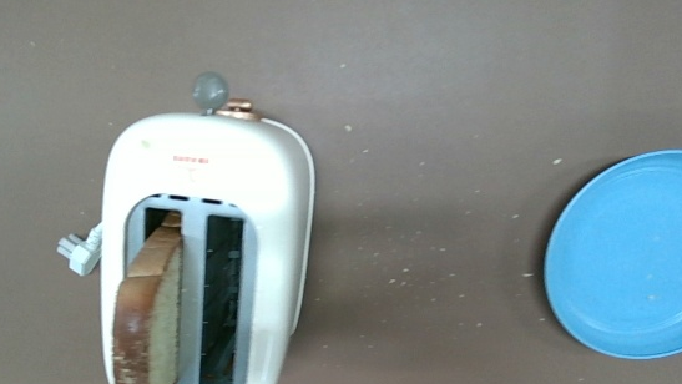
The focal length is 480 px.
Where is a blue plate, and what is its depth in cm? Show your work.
Position in the image: (625, 273)
Opposite edges: (625, 161), (625, 357)
Span in the image = 357 - 161 = 196 px
Real span ≈ 19.0 cm
Distance = focal length · real span / span in the image = 480 · 19.0 / 196 = 46.5 cm
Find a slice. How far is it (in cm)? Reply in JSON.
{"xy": [148, 294], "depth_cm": 26.2}
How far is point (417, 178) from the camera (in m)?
0.456
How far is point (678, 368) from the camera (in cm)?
49.1
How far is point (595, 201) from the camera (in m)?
0.446
